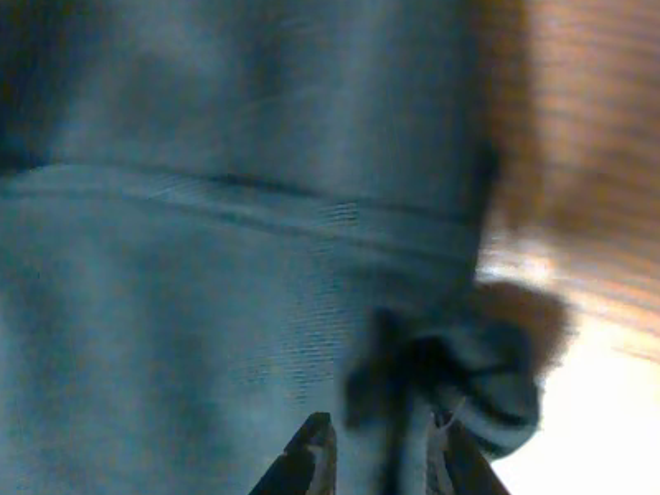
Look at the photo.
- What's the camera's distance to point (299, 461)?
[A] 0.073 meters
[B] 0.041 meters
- A
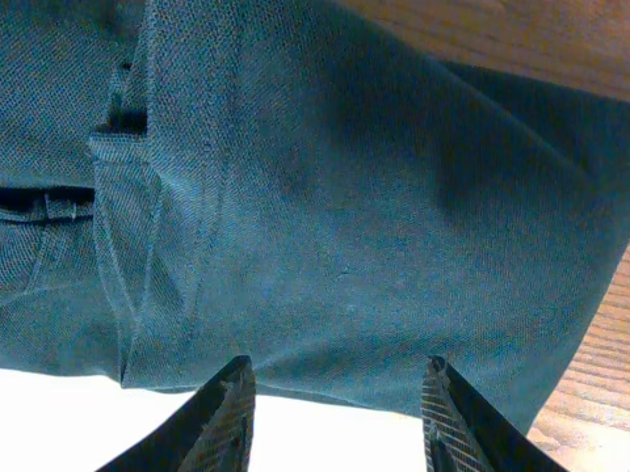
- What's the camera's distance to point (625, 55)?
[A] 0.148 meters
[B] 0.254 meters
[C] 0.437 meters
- A
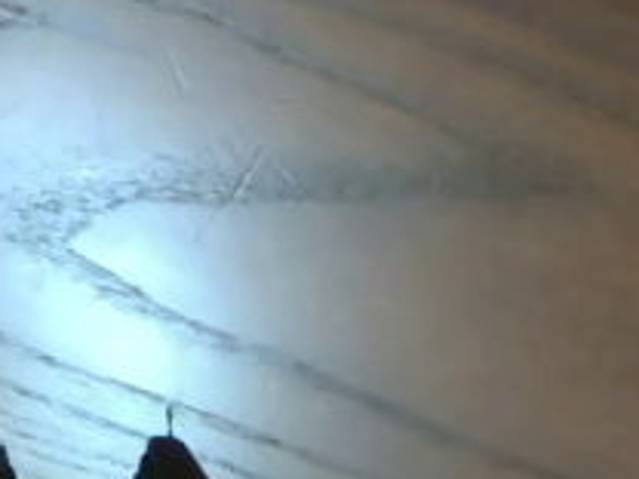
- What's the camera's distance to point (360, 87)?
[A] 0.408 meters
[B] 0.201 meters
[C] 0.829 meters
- B
